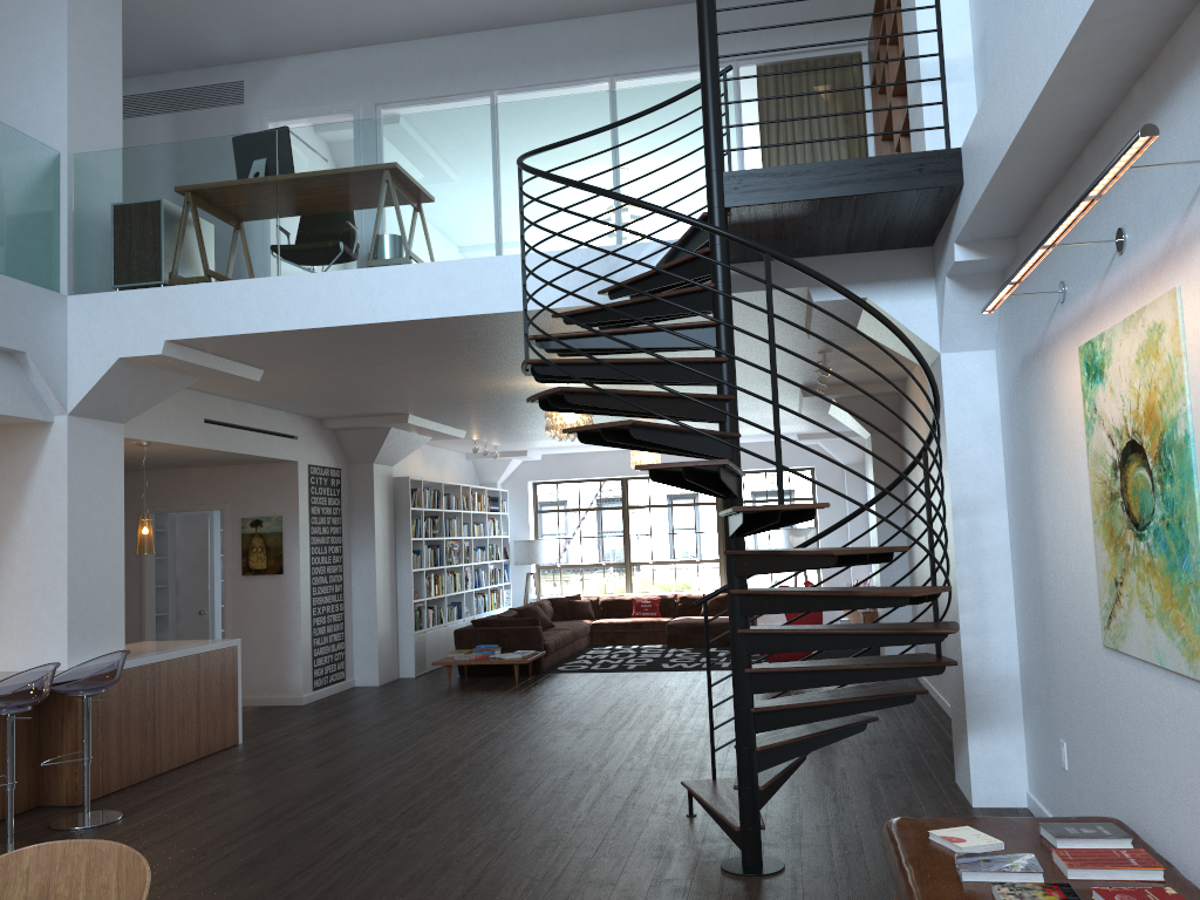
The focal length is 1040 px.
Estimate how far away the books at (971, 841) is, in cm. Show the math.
Opposite edges: (933, 841), (999, 839)
Real size ≈ 23.1 cm
Apparent size = √((999 − 933)² + (841 − 839)²) = 66 px
Depth = focal length × real size ÷ apparent size = 1040 × 23.1 ÷ 66 = 364.0 cm
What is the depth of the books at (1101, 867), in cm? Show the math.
Opposite edges: (1054, 862), (1162, 865)
Real size ≈ 34.2 cm
Apparent size = √((1162 − 1054)² + (865 − 862)²) = 108 px
Depth = focal length × real size ÷ apparent size = 1040 × 34.2 ÷ 108 = 329.3 cm
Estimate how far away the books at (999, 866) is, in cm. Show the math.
Opposite edges: (956, 867), (1041, 867)
Real size ≈ 27.2 cm
Apparent size = 1041 − 956 = 85 px
Depth = focal length × real size ÷ apparent size = 1040 × 27.2 ÷ 85 = 332.8 cm
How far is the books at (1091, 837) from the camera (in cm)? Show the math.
Opposite edges: (1040, 835), (1130, 835)
Real size ≈ 31.1 cm
Apparent size = 1130 − 1040 = 90 px
Depth = focal length × real size ÷ apparent size = 1040 × 31.1 ÷ 90 = 359.4 cm
